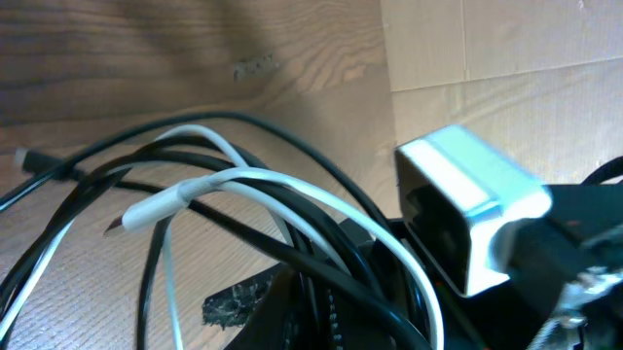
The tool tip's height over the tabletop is 16.9 cm.
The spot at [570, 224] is 23.4 cm above the tabletop.
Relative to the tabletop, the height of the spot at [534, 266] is 22.6 cm.
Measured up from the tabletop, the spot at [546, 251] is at 22.9 cm.
